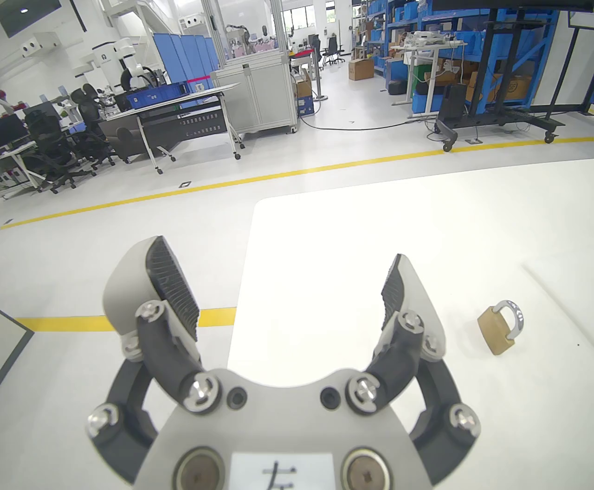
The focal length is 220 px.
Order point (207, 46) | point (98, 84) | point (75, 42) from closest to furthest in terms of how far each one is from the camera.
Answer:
point (98, 84) < point (75, 42) < point (207, 46)

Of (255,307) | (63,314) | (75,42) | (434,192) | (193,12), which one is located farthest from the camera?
(193,12)

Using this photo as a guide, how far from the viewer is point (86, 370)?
3.329ft

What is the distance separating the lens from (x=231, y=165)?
2.487m

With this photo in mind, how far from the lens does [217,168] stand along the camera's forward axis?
2.497m

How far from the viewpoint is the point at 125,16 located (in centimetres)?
444.1

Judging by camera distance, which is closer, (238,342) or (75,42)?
(238,342)

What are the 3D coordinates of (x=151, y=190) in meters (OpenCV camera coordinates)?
(-1.507, -0.607, 2.415)

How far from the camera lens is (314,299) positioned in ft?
1.067

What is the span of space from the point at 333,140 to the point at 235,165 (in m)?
1.144

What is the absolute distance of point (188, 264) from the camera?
1435 mm

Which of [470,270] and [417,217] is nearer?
[470,270]

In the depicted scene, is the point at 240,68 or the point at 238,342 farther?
the point at 240,68

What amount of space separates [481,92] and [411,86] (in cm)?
116.9

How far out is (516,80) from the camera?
196.2 cm

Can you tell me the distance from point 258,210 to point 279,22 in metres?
2.846

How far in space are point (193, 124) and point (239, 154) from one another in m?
0.625

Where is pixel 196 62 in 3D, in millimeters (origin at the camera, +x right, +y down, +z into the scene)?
(-2472, -4969, 5761)

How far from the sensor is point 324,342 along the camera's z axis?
0.282m

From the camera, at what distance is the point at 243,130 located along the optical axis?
9.634 feet

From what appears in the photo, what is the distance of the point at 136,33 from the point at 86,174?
4.112 meters

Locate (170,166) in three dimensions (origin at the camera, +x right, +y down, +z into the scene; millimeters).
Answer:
(-1529, -1024, 2832)

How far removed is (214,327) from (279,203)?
32.59 inches
